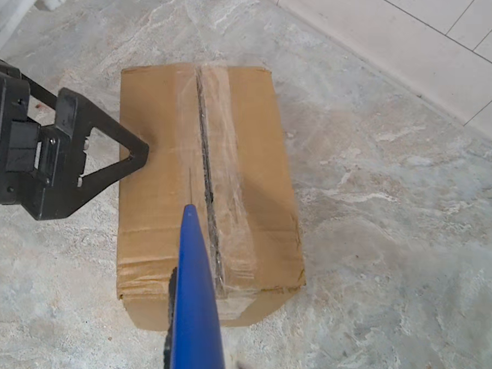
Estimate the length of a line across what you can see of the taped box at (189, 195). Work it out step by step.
Real span ≈ 12.5 cm
Opposite edges: (119, 200), (293, 189)
Apparent span = sqrt((293 - 119)^2 + (200 - 189)^2) = 174 px
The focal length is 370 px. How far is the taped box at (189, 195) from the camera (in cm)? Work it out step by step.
Depth = focal length * real span / apparent span = 370 * 12.5 / 174 = 26.6 cm
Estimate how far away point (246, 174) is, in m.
0.271
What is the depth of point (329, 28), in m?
0.577
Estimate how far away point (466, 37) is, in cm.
46.5
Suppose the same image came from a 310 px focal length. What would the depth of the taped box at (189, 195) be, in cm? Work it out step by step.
Depth = focal length * real span / apparent span = 310 * 12.5 / 174 = 22.3 cm
